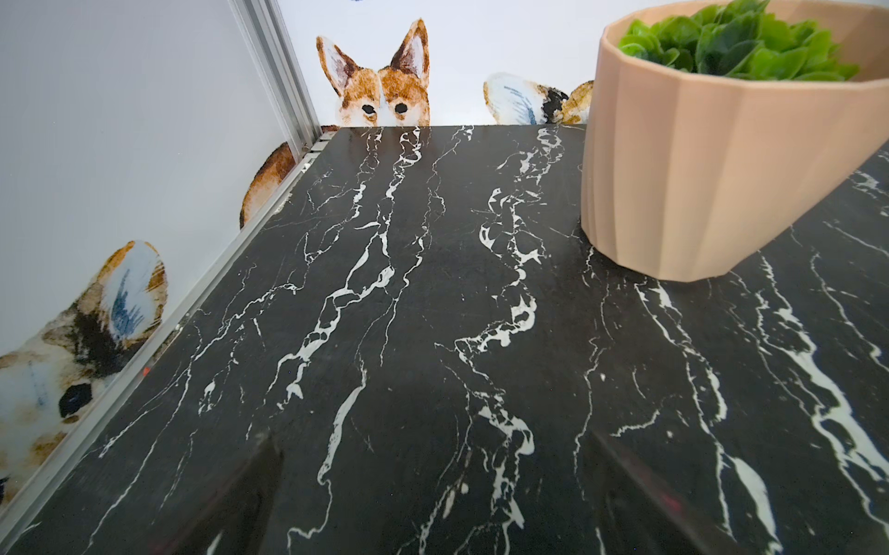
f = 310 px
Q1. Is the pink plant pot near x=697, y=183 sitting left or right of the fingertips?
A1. right

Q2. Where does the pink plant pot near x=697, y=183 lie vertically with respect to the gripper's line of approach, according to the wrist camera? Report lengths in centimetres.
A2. 5.6 up

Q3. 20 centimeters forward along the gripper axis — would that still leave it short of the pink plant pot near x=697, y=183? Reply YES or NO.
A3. NO

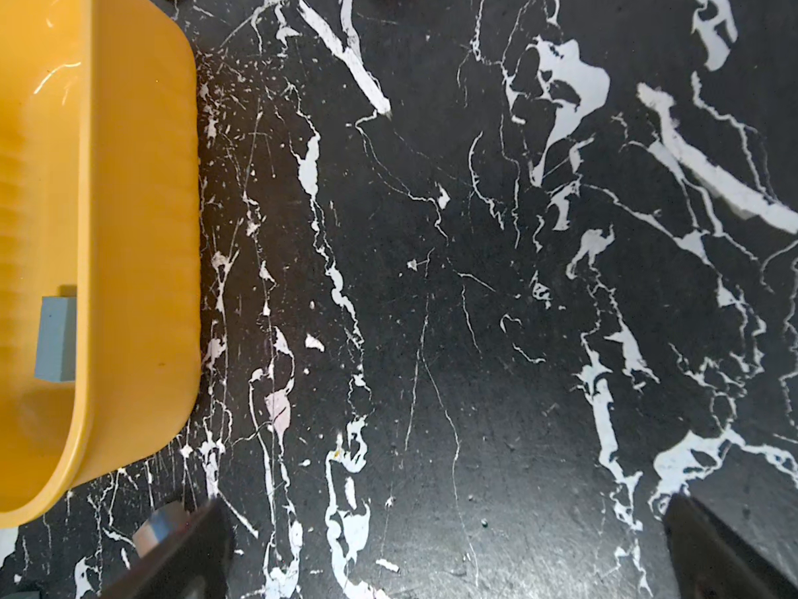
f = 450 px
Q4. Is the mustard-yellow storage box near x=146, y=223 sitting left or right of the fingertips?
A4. left

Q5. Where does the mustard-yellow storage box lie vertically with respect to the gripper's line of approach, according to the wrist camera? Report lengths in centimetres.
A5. 1.7 up

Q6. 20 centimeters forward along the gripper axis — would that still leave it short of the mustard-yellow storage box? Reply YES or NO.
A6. NO

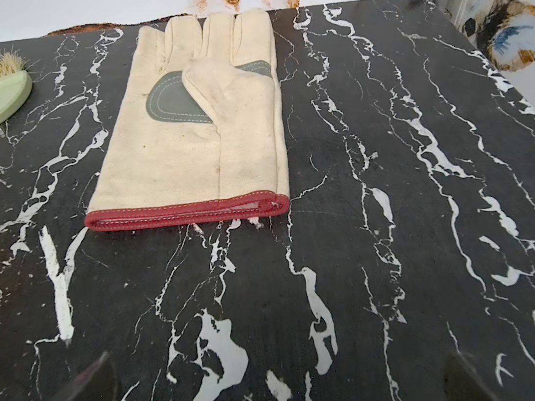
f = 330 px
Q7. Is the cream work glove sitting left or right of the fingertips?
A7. left

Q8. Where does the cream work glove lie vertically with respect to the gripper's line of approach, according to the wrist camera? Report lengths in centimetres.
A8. 0.8 up

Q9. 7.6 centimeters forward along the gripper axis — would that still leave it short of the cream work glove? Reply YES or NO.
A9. YES

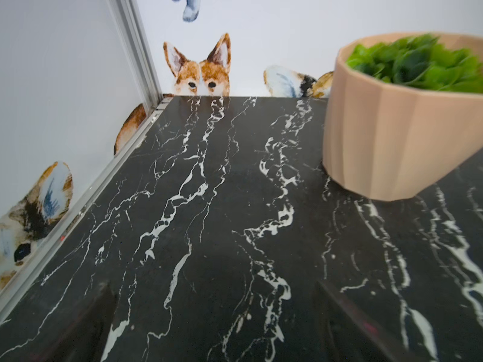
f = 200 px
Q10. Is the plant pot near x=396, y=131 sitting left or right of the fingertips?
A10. right

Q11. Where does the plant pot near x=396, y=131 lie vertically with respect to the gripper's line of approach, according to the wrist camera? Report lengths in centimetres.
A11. 4.6 up

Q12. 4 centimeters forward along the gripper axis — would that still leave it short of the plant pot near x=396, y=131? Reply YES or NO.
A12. YES

